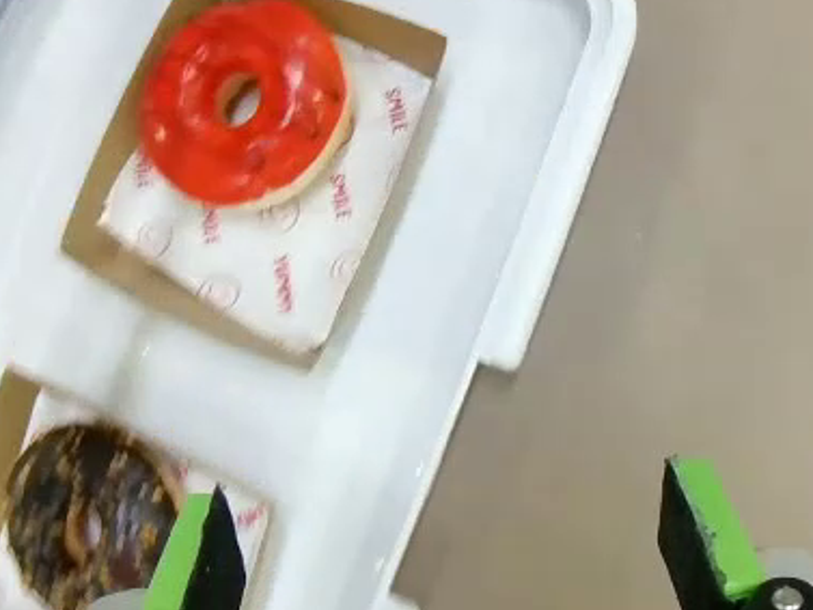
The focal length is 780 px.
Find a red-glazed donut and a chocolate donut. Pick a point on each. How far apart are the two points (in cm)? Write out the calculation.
Red-glazed donut: pixel (268, 44), depth: about 30.7 cm
Chocolate donut: pixel (91, 492), depth: about 29.8 cm
Offset in the image plane: about 20.1 cm
Depth offset = 30.7 - 29.8 = 0.9 cm
Distance = sqrt(offset in the image plane^2 + depth offset^2) = sqrt(20.1^2 + 0.9^2) = 20.1 cm
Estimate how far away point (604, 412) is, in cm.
30.3
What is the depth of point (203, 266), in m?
0.335
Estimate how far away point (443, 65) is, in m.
0.332
